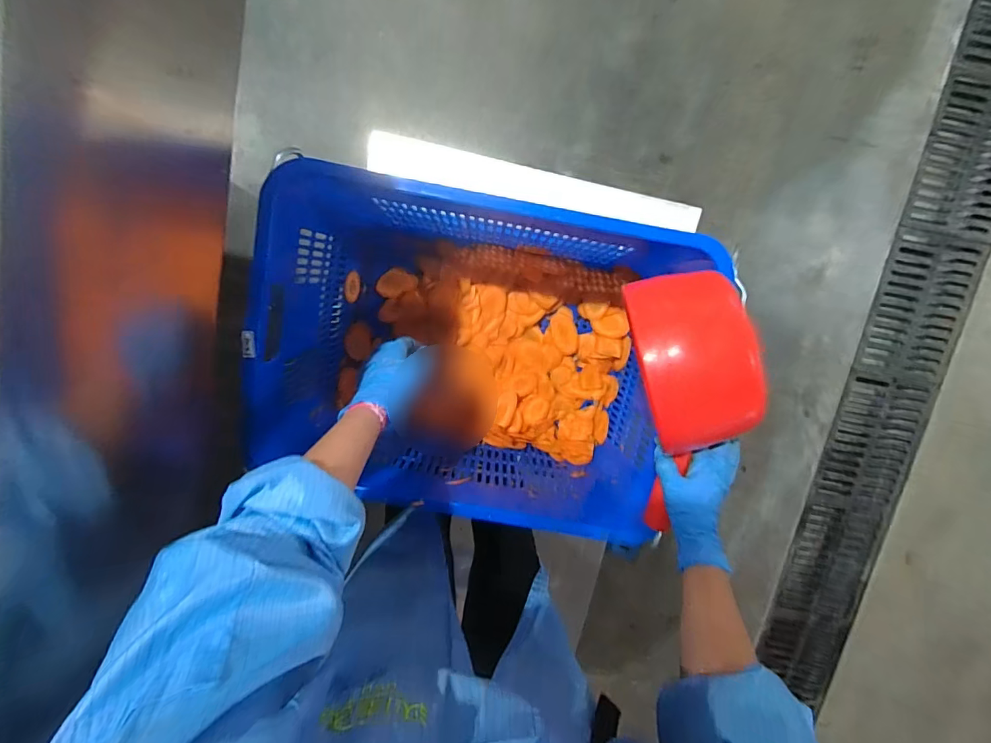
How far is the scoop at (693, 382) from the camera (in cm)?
50.5
